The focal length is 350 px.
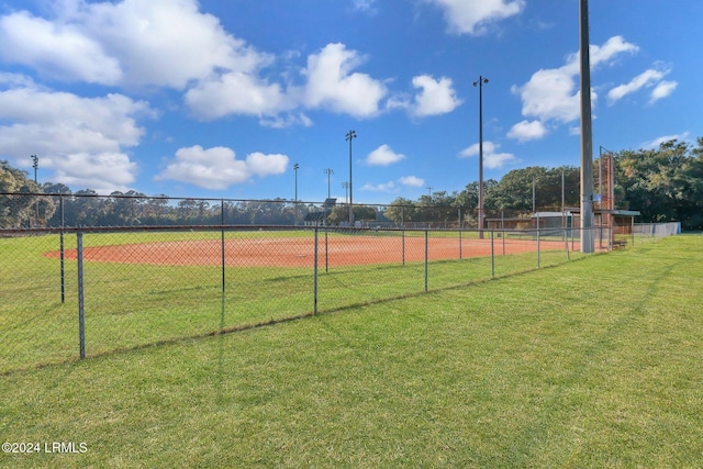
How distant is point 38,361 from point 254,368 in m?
2.46

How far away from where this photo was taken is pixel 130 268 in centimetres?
1222

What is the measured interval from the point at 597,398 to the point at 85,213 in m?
15.8

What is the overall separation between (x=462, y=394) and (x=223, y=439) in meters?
2.05

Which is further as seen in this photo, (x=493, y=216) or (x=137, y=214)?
(x=493, y=216)

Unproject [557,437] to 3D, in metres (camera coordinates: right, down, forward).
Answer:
(1.51, 1.49, 2.55)

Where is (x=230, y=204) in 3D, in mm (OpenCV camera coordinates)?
(-5318, -1300, 15273)

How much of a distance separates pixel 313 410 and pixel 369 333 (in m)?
2.07

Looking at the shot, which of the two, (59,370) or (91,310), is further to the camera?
(91,310)

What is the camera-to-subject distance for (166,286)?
879cm

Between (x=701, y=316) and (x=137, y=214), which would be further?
(x=137, y=214)

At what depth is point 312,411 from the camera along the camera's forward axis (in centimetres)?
290

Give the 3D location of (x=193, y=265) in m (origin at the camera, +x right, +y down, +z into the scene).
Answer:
(-6.08, 1.19, 13.44)

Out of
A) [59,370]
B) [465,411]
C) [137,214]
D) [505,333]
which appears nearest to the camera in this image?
[465,411]

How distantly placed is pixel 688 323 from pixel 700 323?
191mm

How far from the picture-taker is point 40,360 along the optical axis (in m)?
3.95

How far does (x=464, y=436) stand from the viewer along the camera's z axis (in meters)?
2.55

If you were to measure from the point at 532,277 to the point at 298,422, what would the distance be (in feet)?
29.0

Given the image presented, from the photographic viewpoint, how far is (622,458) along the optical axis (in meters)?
2.33

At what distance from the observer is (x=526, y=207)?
217ft

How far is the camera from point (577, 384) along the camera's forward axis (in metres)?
3.36

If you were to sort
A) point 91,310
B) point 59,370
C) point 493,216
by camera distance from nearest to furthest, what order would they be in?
point 59,370, point 91,310, point 493,216

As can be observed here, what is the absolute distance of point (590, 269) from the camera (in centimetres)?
1115
